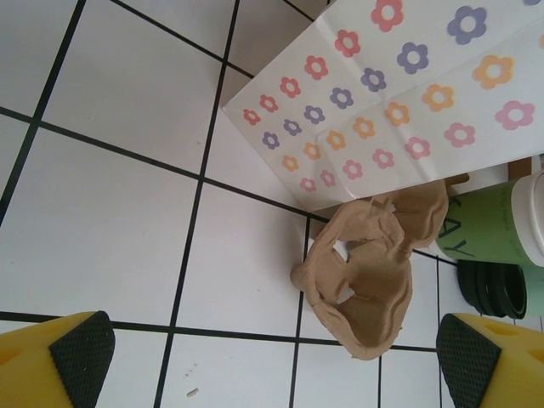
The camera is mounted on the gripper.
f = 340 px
(1) Is the gripper going to be short of the white flowered paper bag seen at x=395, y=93 even after moving 7 in in the direction it points? Reply YES or NO.
Solution: NO
(2) Say the move that gets the fingers lined up with the white flowered paper bag.
Solution: 2.5 in to the right, 1.9 in up
(3) how much distance between gripper fingers and the brown pulp cup carrier
Solution: 8.3 in
